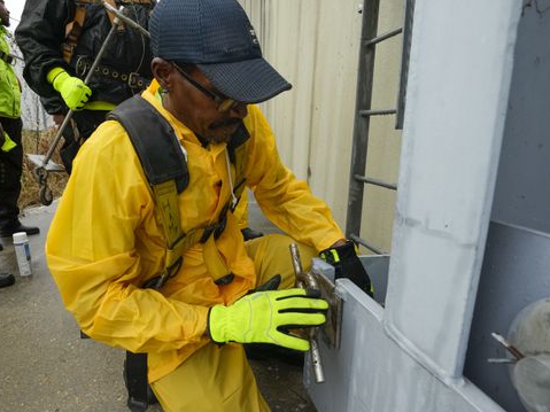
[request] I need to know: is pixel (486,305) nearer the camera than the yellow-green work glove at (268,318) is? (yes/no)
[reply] yes
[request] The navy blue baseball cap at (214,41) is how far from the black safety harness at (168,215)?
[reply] It comes to 346 millimetres.
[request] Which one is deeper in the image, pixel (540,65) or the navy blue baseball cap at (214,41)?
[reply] I'd go with the navy blue baseball cap at (214,41).
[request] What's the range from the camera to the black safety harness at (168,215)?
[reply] The depth is 948 millimetres.
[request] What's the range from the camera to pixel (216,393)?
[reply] Maybe 960 millimetres.
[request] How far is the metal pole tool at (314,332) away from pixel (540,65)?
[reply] It's about 597 millimetres.
